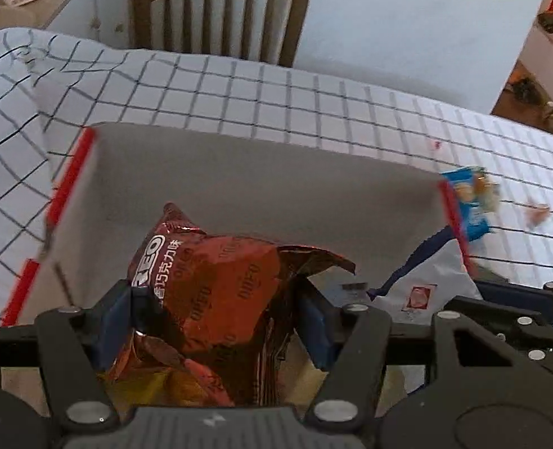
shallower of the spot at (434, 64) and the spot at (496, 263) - the spot at (496, 263)
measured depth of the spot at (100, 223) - 33 centimetres
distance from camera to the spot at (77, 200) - 26 centimetres
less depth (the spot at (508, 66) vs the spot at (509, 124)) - the spot at (509, 124)
